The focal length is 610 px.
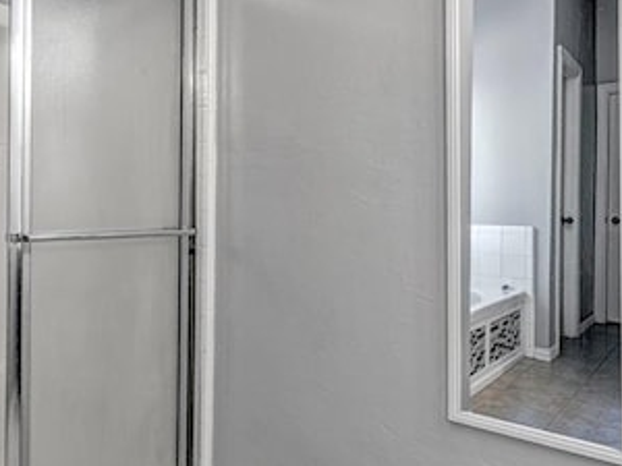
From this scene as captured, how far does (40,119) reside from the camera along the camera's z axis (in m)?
1.40

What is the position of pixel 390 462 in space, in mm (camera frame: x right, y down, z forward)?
(182, 553, 1543)

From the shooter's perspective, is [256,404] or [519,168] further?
[256,404]

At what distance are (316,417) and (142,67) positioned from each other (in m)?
1.09

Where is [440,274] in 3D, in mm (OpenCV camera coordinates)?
(286, 91, 1449)

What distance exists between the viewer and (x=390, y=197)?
1.51 metres

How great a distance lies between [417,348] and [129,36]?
3.70ft

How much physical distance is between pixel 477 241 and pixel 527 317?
189mm

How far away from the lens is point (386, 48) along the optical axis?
4.95ft

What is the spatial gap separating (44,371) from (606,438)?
4.05ft

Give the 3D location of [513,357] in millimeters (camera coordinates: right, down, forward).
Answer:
(419, 261, 1382)

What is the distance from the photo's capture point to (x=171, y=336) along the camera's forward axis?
1.83m

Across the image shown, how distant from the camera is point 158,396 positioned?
1.80m

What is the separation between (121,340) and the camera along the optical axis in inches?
66.0

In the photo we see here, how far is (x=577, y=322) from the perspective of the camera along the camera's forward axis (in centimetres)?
130

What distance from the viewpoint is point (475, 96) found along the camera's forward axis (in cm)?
139

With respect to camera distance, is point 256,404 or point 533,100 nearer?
point 533,100

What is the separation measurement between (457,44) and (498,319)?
2.01 ft

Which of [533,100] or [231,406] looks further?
[231,406]

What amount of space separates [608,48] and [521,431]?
78 centimetres

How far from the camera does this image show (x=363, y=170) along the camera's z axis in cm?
156
